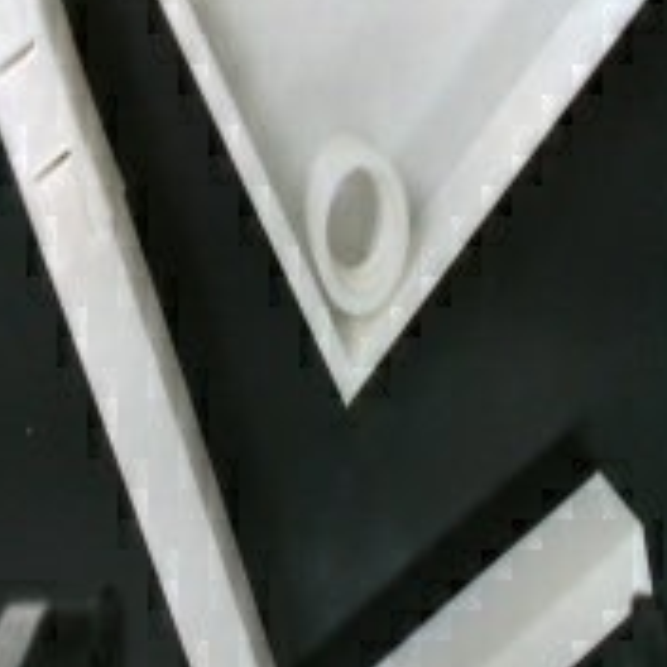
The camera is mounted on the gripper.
Camera-to-point (524,585) range?
[A] 10 in
[B] 18 in
A
Checking: how far is point (263,377) from my camera right now?
[A] 16 in
[B] 9 in
B
Check if point (630,191) is closer to camera than point (104,142).
[A] No
[B] Yes
A
Could you estimate how far point (646,157) is from the camera?
[A] 7 in
[B] 10 in
[C] 5 in
B
